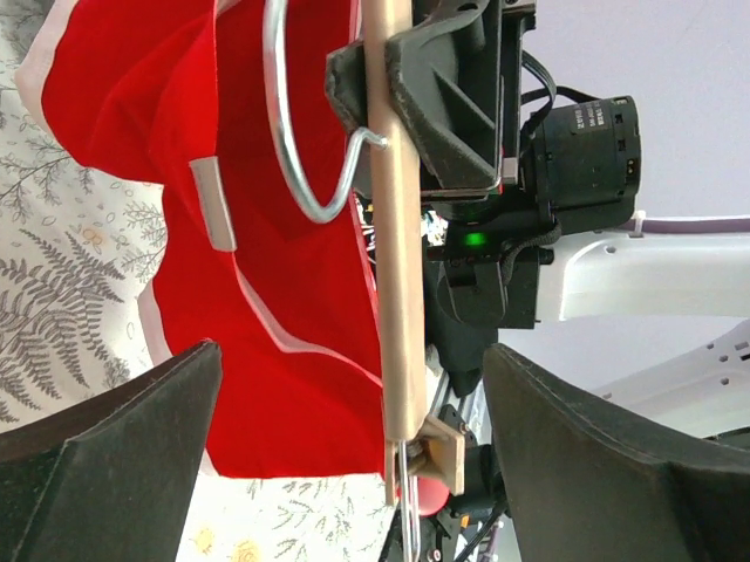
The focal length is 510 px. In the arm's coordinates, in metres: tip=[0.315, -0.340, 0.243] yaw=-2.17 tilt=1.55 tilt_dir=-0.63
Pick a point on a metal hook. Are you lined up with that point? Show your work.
Metal hook: at (272, 38)
Where the gripper would land if it went straight down: (33, 497)
Gap right in the image ≈ -0.059 m, ignoring height (the point only appears right of the landing spot because of the viewpoint)
Gap up in the image ≈ 0.076 m
Image right, in the arm's axes = (cos(yaw), sin(yaw)) = (cos(-2.17), sin(-2.17)) = (-0.564, -0.826)
Image up, in the arm's axes = (-sin(yaw), cos(yaw)) = (0.826, -0.564)
Move = gap right × image right + gap up × image up = -0.059 × (-0.564, -0.826) + 0.076 × (0.826, -0.564) = (0.096, 0.006) m
Goal = tip + move = (0.315, -0.340) + (0.096, 0.006) = (0.411, -0.334) m
Length of the move = √(0.096² + 0.006²) = 0.096 m
Lined up (within 0.02 m)? 0.096 ≥ 0.02, so no
